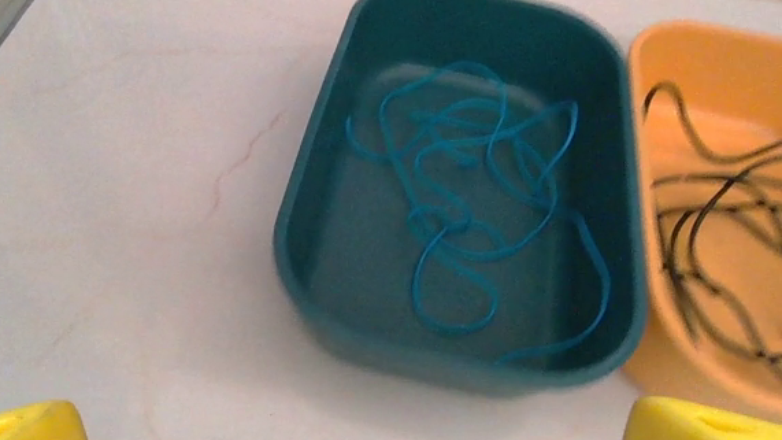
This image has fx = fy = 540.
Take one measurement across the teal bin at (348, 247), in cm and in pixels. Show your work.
Physical span ≈ 16.4 cm
Opposite edges: (300, 151), (640, 226)
Span in the image = √((640 - 300)² + (226 - 151)²) = 348 px
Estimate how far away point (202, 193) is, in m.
0.320
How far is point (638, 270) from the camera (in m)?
0.238
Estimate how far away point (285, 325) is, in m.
0.280
